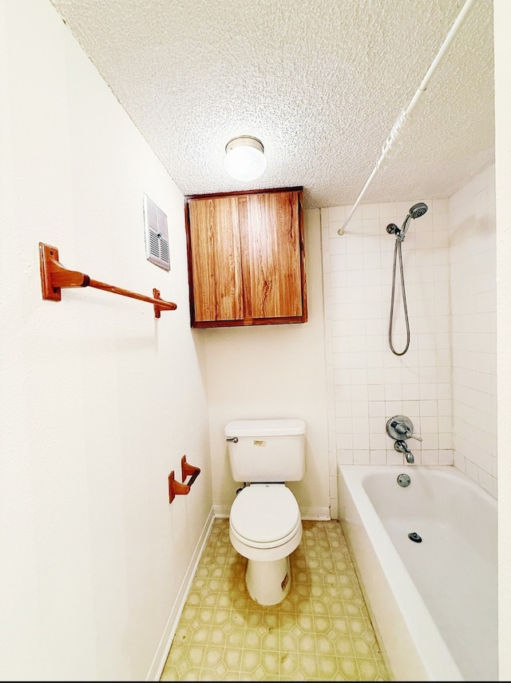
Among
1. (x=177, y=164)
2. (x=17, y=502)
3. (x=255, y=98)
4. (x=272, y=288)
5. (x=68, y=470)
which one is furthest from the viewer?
(x=272, y=288)

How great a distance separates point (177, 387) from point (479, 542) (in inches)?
53.3

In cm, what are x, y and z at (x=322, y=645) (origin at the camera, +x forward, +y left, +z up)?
(46, -12, -52)

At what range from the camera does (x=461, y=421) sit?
1.49 meters

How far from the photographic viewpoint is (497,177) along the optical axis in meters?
0.42

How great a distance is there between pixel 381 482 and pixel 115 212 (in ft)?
5.92

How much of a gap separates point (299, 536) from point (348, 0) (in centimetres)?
167

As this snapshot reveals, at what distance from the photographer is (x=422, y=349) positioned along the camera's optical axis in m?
1.58

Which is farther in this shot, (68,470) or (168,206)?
(168,206)

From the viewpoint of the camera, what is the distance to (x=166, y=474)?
1.03 m

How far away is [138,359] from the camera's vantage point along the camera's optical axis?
88 cm

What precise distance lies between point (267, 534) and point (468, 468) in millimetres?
1158

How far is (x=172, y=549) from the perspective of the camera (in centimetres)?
103

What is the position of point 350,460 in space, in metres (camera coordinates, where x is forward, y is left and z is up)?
(1.64, -0.57, -0.72)

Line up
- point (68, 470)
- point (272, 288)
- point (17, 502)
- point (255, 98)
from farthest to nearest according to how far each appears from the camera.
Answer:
1. point (272, 288)
2. point (255, 98)
3. point (68, 470)
4. point (17, 502)

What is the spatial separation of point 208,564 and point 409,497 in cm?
113

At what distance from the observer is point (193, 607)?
30.5 inches

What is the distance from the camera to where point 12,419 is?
471mm

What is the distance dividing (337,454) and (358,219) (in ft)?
4.62

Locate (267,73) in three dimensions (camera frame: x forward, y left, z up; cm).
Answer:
(76, -3, 75)

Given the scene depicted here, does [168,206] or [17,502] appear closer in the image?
[17,502]

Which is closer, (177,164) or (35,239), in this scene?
(35,239)

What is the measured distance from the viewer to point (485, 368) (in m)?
1.28
